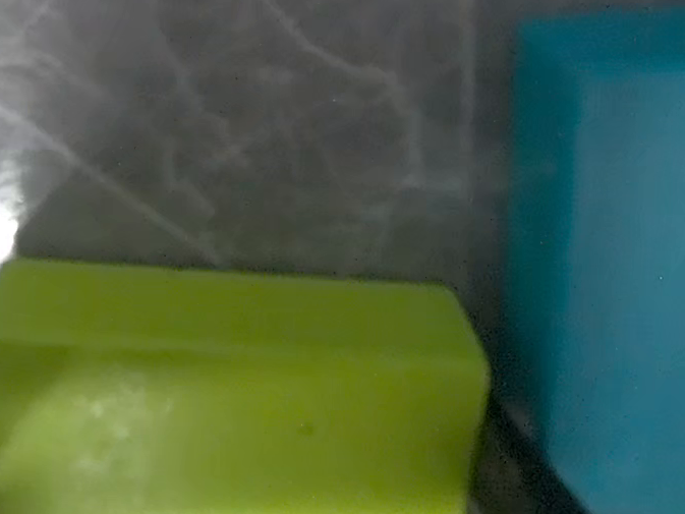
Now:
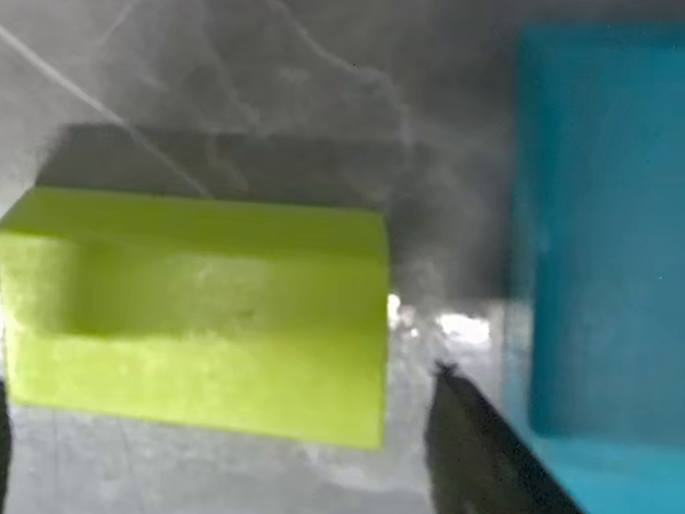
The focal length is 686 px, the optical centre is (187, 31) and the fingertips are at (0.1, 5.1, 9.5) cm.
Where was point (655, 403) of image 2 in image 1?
[676, 467]
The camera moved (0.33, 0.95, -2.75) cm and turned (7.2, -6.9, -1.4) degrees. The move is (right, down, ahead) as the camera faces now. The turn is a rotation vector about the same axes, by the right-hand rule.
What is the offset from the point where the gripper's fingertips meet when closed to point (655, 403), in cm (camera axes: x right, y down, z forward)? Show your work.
In image 1: (676, 467)
Lens distortion: small
With the camera's turn undone = (676, 467) rotated by (-7.2, 6.9, 1.4) degrees = (861, 674)
Parallax in y = 674 - 403 = 271 px
Pixels from centre = 674 - 31 = 643 px
Depth = (focal length · move down - pixels from centre · move ahead) / parallax = (686 · 0.95 - 643 · (-2.75)) / 271 = (651.7 - (-1768.25)) / 271 = 2419.95 / 271 = 8.9 cm
Right of the camera ≈ 6.1 cm
Down from the camera ≈ 4.5 cm
Offset = (right, down, depth) - fingertips = (6.1, 4.5, 8.9) - (0.1, 5.1, 9.5) = (6.0, -0.6, -0.6) cm
Between the fingers? no
